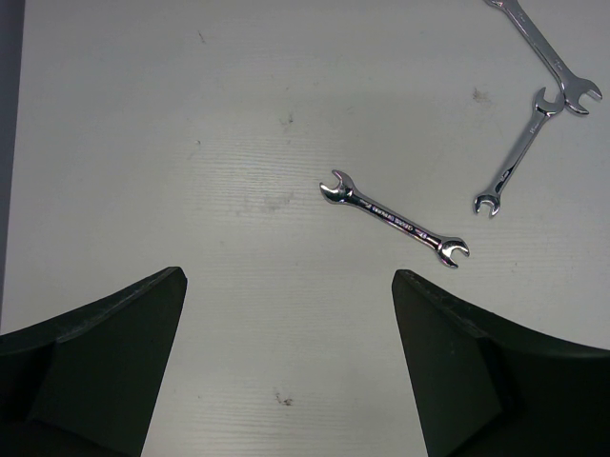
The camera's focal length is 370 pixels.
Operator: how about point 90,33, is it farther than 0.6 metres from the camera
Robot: no
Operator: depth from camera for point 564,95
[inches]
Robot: 14.5 inches
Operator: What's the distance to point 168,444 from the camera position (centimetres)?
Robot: 34.8 centimetres
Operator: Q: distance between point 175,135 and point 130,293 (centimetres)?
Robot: 30.2 centimetres
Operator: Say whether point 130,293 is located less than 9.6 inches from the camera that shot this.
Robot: yes
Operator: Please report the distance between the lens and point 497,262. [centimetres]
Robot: 35.5 centimetres
